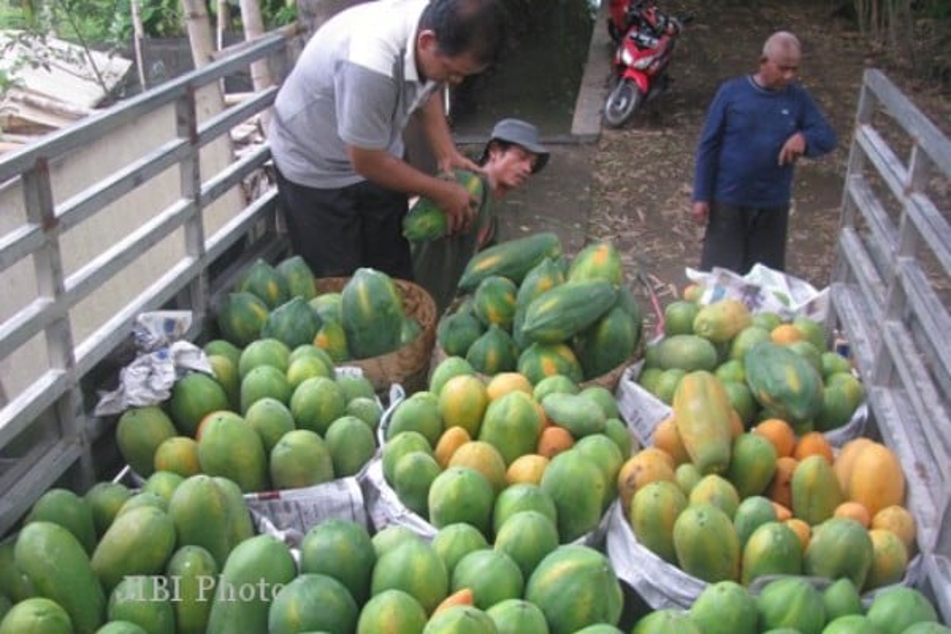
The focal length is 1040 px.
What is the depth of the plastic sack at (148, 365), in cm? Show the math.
Edge pixels: (190, 310), (95, 415)
True size ≈ 37.2 cm
Apparent size = √((190 − 95)² + (415 − 310)²) = 142 px
Distance from the camera = focal length × true size / apparent size = 1040 × 37.2 / 142 = 272.5 cm
